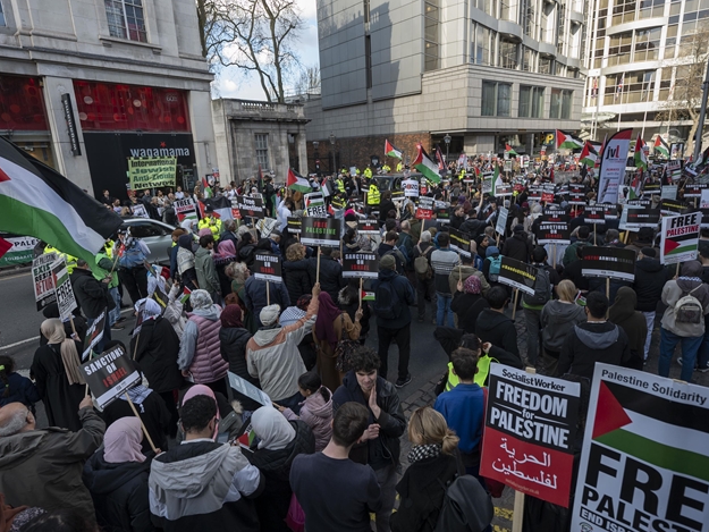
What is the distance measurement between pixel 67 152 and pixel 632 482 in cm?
2537

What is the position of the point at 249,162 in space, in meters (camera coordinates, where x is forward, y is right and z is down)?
(30.07, -7.21, -7.09)

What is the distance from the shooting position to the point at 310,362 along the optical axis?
6.18 meters

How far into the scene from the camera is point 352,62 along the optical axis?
1818 inches

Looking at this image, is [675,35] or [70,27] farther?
[675,35]

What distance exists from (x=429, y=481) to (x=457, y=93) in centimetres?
4010

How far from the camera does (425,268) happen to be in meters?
8.40

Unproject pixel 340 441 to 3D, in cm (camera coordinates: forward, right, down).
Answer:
(276, -8, 111)

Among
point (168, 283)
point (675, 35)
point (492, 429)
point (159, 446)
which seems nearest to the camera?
point (492, 429)

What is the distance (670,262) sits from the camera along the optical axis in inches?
248

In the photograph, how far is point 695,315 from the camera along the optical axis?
221 inches

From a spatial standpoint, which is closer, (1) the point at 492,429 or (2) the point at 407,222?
(1) the point at 492,429

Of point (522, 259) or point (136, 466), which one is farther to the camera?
point (522, 259)

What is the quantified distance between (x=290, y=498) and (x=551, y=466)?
6.49 ft

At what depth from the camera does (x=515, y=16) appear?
42.7 meters

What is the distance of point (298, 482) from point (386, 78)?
45183 mm

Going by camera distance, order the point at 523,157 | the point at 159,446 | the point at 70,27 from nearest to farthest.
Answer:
1. the point at 159,446
2. the point at 70,27
3. the point at 523,157

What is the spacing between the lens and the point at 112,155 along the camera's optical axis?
23.4 metres

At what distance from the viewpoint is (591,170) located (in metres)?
27.1

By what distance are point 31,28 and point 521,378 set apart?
25495 mm

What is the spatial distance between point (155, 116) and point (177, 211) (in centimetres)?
1547

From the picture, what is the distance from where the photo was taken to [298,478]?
2.87 metres

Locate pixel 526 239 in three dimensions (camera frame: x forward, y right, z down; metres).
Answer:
(8.48, 3.39, -0.51)
